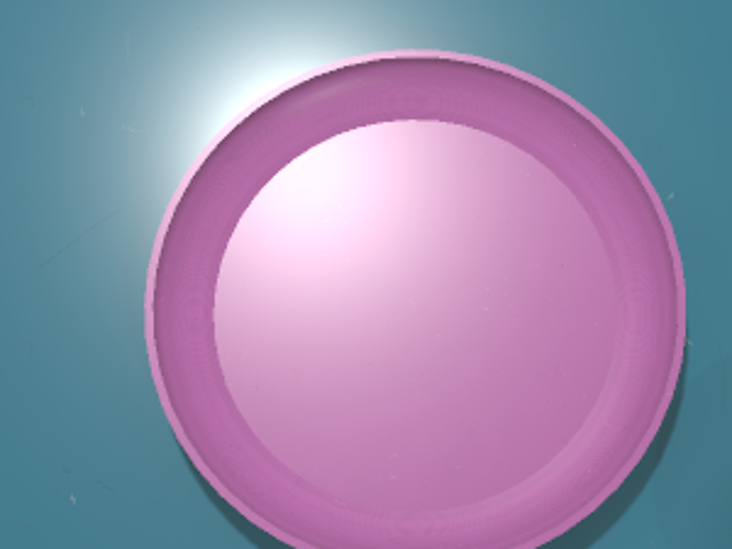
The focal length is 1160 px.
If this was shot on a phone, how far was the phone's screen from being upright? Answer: 74 deg
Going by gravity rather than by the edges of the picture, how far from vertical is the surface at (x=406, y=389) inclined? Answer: 90 deg
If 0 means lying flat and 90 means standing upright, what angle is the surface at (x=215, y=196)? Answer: 31 deg
